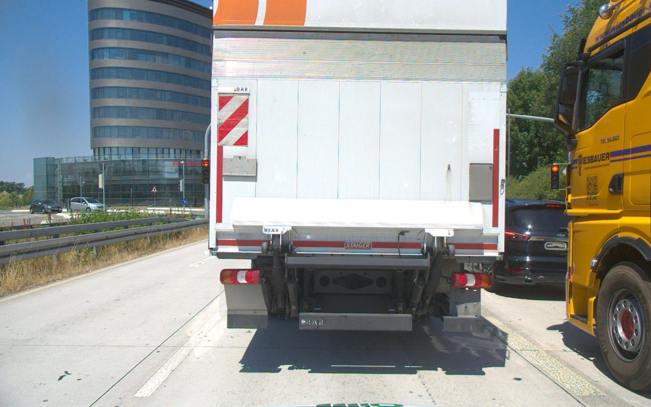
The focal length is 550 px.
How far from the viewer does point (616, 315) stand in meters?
4.96

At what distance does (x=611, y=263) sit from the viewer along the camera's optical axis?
5.22 meters

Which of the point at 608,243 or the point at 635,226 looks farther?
the point at 608,243

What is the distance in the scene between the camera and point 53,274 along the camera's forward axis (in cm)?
1061

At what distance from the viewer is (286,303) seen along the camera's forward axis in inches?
196

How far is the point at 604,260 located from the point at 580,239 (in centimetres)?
42

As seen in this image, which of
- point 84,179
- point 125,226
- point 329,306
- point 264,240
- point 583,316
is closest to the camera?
point 264,240

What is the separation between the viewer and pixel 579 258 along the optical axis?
227 inches

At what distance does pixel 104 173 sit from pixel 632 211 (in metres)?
49.0

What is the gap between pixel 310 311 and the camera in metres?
5.09

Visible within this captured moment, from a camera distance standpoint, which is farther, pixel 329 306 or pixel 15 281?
pixel 15 281

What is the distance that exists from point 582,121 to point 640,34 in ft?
4.15

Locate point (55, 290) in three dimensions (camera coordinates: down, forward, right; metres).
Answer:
(1.46, 9.30, -4.68)

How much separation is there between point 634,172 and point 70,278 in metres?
10.0

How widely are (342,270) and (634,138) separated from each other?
2800mm

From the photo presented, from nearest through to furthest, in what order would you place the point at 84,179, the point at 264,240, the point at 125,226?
the point at 264,240, the point at 125,226, the point at 84,179

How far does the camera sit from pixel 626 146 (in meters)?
4.91

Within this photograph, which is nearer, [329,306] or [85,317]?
[329,306]

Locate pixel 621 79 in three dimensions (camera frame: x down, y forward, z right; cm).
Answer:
(-109, 519, 275)

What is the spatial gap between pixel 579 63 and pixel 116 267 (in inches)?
416

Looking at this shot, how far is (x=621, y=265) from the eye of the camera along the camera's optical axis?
4.93m

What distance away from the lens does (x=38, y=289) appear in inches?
369

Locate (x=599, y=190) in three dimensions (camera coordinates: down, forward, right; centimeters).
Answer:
(-9, 538, 264)
